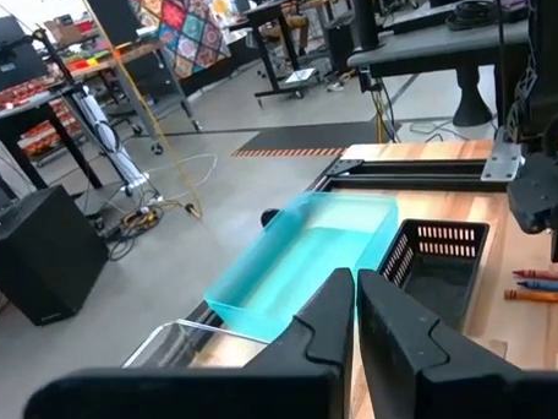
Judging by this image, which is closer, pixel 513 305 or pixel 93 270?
pixel 513 305

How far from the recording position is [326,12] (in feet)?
16.109

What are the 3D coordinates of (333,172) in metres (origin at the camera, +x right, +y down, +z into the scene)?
(0.110, -0.074, 0.786)

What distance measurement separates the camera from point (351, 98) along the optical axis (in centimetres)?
388.4

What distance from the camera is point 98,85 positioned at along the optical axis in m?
5.241

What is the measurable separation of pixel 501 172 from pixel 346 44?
416.9 centimetres

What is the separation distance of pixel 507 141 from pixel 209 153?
3.454m

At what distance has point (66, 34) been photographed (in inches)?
194.26

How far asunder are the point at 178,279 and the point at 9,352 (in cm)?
96.1

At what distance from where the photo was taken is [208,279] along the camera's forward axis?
2.216 metres

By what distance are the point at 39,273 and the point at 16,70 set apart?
5.331 feet

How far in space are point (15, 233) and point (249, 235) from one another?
1203mm

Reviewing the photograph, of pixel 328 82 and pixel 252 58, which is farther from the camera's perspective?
pixel 252 58

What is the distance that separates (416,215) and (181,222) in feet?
8.133

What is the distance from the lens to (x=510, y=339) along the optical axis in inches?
15.20

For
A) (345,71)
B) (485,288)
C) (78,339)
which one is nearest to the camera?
(485,288)

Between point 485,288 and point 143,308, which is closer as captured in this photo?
point 485,288

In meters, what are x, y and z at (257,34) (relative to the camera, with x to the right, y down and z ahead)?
(-0.223, -1.922, 4.436)

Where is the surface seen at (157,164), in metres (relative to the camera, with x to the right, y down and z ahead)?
(-1.212, -0.449, 4.144)

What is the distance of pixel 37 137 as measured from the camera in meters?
5.151

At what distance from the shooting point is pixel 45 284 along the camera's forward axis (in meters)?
2.233

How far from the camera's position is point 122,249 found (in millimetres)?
2879

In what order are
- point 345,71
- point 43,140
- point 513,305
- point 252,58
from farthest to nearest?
1. point 252,58
2. point 43,140
3. point 345,71
4. point 513,305
